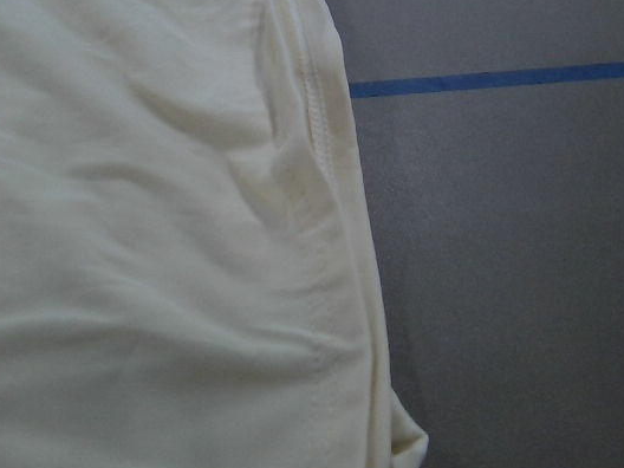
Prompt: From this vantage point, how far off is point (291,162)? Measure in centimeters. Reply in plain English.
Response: From the lens, point (291,162) is about 22.7 cm away.

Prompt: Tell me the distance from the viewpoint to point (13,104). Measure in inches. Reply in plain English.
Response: Along the camera's viewing axis, point (13,104) is 9.0 in out.

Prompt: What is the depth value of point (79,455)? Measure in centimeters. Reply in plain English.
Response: The depth of point (79,455) is 15.8 cm.

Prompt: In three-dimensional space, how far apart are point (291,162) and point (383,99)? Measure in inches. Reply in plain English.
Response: A string stretched from point (291,162) to point (383,99) would measure 2.3 in.

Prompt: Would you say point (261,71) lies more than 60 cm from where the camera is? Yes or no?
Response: No

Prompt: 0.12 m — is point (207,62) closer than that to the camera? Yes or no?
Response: No

